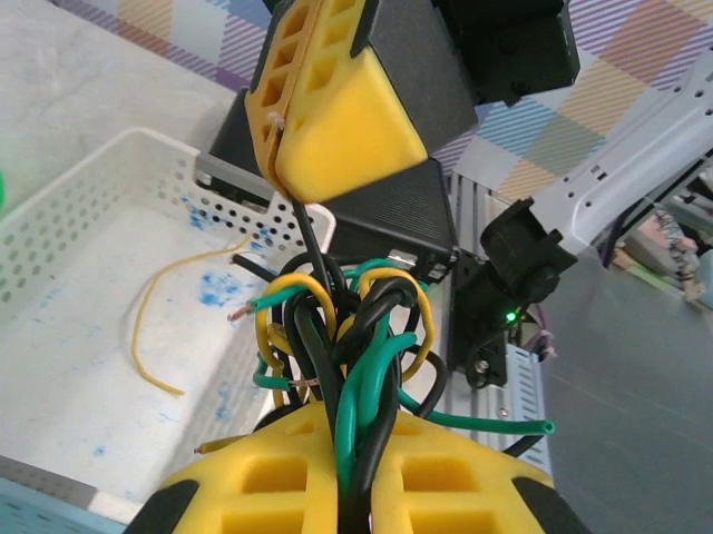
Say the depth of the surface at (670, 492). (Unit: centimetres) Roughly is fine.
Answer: 46cm
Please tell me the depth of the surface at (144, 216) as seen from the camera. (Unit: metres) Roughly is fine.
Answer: 0.44m
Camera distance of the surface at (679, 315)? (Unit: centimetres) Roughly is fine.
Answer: 72cm
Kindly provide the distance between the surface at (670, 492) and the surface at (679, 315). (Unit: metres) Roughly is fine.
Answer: 0.37m
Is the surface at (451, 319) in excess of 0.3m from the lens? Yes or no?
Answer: yes
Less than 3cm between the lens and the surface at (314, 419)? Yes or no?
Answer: no
